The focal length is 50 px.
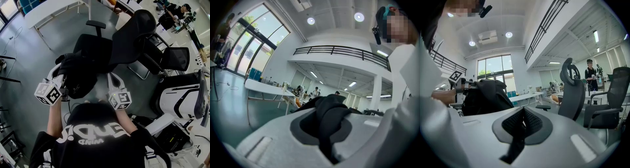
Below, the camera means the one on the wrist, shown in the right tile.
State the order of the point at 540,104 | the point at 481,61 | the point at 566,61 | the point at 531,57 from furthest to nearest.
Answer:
1. the point at 481,61
2. the point at 531,57
3. the point at 540,104
4. the point at 566,61

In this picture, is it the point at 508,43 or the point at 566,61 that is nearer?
the point at 566,61

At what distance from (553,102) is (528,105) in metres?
1.205

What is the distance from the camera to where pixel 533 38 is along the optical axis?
2.278 meters

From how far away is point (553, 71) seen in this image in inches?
186.01

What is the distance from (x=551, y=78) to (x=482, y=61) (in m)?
7.025

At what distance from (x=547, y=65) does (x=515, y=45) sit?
3.529 m

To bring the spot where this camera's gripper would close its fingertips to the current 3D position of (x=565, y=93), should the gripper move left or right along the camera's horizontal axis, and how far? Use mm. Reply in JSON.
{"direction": "right", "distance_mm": 426}

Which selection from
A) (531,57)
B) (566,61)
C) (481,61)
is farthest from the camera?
(481,61)

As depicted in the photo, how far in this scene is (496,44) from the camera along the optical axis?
334.2 centimetres

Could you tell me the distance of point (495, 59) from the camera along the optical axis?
13.286 feet

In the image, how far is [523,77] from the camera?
13.771 feet

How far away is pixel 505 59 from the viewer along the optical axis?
4.225 m

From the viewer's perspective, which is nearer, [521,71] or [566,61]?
[566,61]

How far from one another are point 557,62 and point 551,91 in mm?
2303

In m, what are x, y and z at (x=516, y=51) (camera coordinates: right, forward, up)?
(-0.785, 4.289, 2.988)

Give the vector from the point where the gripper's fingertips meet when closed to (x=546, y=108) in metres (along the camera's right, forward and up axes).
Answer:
(0.323, 0.515, -0.316)

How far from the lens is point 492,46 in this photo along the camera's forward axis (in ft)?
10.699

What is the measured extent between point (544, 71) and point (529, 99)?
9.994ft

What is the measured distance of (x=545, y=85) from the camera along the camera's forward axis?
4.400 m

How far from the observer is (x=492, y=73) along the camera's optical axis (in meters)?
3.867

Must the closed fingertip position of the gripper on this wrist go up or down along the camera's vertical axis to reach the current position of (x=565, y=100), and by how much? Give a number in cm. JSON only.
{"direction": "down", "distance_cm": 12.2}

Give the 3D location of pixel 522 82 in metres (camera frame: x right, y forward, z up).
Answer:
(-0.137, 4.147, 0.047)

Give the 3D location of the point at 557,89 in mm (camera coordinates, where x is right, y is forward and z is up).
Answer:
(2524, 3399, -513)

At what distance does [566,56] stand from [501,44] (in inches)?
210.31

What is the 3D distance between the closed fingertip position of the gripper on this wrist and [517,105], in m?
2.999

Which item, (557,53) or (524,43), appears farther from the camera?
(524,43)
